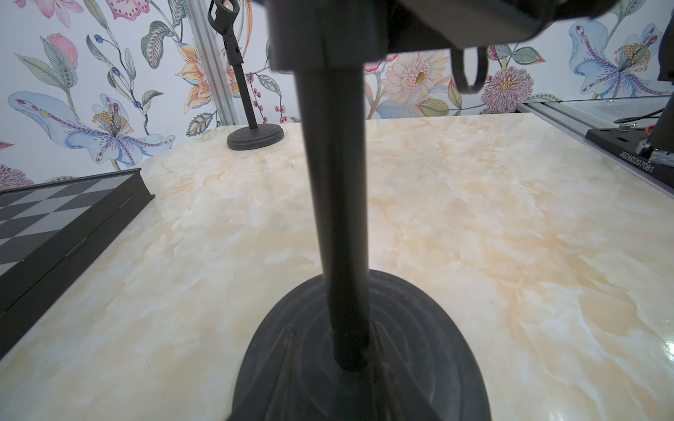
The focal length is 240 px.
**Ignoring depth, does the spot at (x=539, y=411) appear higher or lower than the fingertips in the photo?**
lower

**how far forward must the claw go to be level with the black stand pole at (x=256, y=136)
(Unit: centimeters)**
39.3

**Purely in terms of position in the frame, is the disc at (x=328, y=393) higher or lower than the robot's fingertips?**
lower

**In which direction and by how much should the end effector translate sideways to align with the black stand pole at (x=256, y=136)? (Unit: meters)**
0.146 to the left

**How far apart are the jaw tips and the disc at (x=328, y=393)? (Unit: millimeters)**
19

